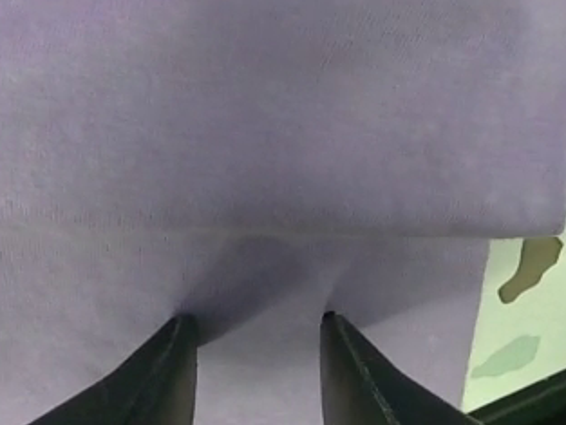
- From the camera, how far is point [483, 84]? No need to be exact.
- 12 centimeters
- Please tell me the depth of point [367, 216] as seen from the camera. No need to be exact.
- 14 centimeters
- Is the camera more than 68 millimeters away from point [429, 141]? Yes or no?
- yes
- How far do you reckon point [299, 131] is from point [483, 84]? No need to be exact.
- 3 centimeters
